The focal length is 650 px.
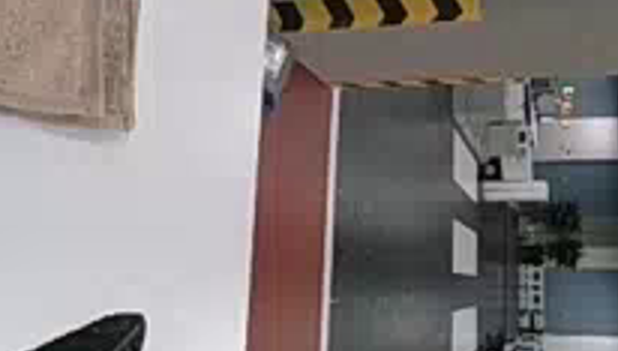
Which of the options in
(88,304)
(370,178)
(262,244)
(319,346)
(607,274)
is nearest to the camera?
(88,304)

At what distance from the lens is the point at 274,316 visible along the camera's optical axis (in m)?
2.555

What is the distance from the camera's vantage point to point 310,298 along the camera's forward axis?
2.913 m

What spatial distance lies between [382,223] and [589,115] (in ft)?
35.488

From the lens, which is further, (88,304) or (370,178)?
(370,178)

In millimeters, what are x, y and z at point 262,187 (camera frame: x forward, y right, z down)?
(2456, -162, 43)

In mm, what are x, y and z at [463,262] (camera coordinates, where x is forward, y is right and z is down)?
(7095, 1718, 964)

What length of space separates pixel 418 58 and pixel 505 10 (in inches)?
21.74

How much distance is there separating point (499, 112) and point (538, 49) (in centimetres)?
448.5

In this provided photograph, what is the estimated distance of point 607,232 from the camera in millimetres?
13020

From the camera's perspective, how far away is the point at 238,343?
50.7 centimetres

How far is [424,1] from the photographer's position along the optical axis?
2144mm

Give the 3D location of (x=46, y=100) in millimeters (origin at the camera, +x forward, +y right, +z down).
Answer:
(327, -123, -36)

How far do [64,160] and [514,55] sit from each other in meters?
2.352

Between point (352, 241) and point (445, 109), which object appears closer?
point (352, 241)

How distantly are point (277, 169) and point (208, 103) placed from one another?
6.972 feet

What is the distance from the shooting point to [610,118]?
12971 millimetres

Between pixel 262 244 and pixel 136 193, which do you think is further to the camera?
pixel 262 244

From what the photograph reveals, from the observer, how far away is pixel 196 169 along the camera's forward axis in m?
0.456

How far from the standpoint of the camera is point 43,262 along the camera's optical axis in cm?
33.5

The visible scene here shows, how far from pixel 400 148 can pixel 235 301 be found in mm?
4069

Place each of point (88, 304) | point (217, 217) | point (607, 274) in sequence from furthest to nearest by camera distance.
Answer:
point (607, 274)
point (217, 217)
point (88, 304)

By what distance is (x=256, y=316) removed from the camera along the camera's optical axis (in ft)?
7.959
